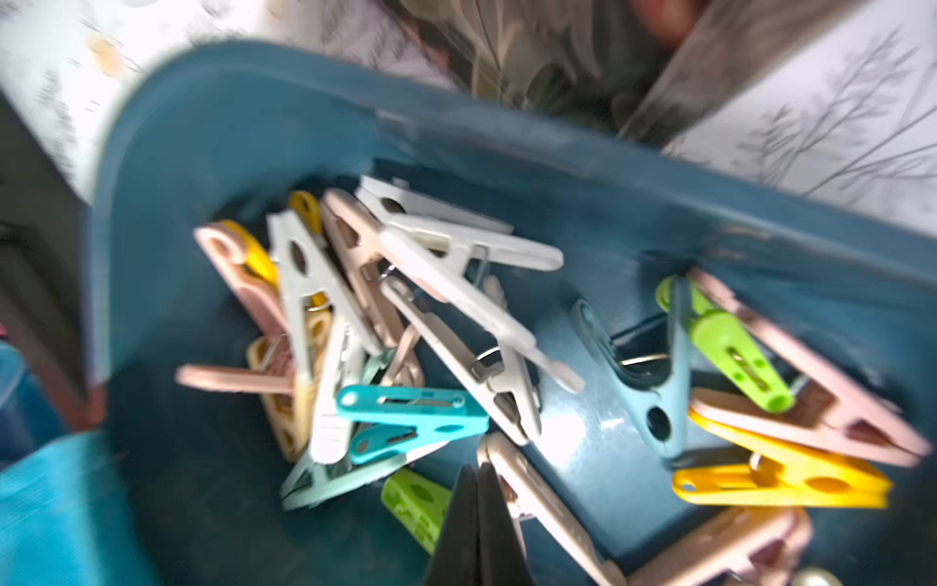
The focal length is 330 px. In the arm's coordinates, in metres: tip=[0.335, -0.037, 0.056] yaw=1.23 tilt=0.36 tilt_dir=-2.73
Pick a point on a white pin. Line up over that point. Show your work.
White pin: at (538, 501)
Where the gripper would land: (491, 432)
Gap right in the picture ≈ 0.017 m
Gap up in the picture ≈ -0.024 m
Picture right, in the arm's axes = (cos(yaw), sin(yaw)) = (cos(1.23), sin(1.23)) = (0.334, 0.942)
Picture up, in the arm's axes = (-sin(yaw), cos(yaw)) = (-0.942, 0.334)
Move = gap right × picture right + gap up × picture up = 0.017 × (0.334, 0.942) + (-0.024) × (-0.942, 0.334) = (0.028, 0.008) m
New position = tip + move = (0.335, -0.037) + (0.028, 0.008) = (0.363, -0.029) m
Distance to move = √(0.028² + 0.008²) = 0.029 m
Lined up already (within 0.02 m)? 0.029 ≥ 0.02, so no
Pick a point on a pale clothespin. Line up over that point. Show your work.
Pale clothespin: at (841, 420)
Where the gripper would land: (491, 432)
Gap right in the picture ≈ 0.097 m
Gap up in the picture ≈ 0.021 m
Picture right, in the arm's axes = (cos(yaw), sin(yaw)) = (cos(1.23), sin(1.23)) = (0.334, 0.942)
Picture up, in the arm's axes = (-sin(yaw), cos(yaw)) = (-0.942, 0.334)
Move = gap right × picture right + gap up × picture up = 0.097 × (0.334, 0.942) + 0.021 × (-0.942, 0.334) = (0.013, 0.098) m
New position = tip + move = (0.335, -0.037) + (0.013, 0.098) = (0.348, 0.061) m
Distance to move = √(0.013² + 0.098²) = 0.099 m
Lined up already (within 0.02 m)? 0.099 ≥ 0.02, so no
